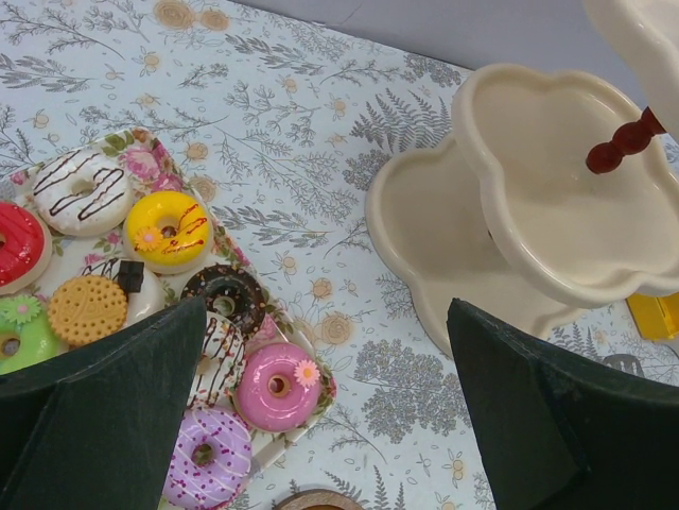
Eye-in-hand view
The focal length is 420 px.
Cutting away the image from the bottom up, is the pink donut near (272,401) gone before the yellow donut near (168,231)?
A) no B) yes
Answer:
B
If this photo were mirrored horizontally, would the yellow donut near (168,231) appear to the left or right of the red donut near (24,234)?
A) left B) right
Answer:
A
Ranked by vertical place in the image, with rank 1 nearest the top edge, which of the yellow donut near (168,231) or the pink donut near (272,401) has the higher-numbered rank?
A) the pink donut B) the yellow donut
Answer:
A
Does a leftward nudge carry the red donut near (24,234) toward the centre or away from the centre of the image?
A) toward the centre B) away from the centre
Answer:
B
